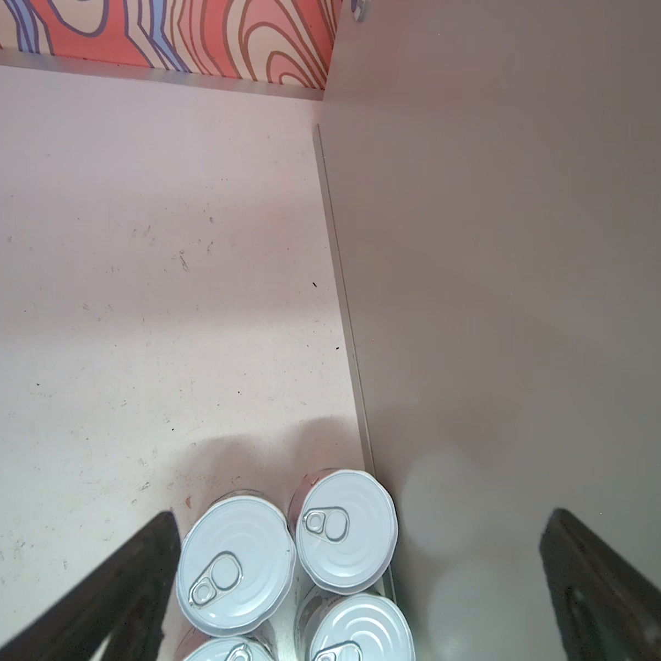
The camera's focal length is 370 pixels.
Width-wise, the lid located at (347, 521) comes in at 7.3 centimeters.
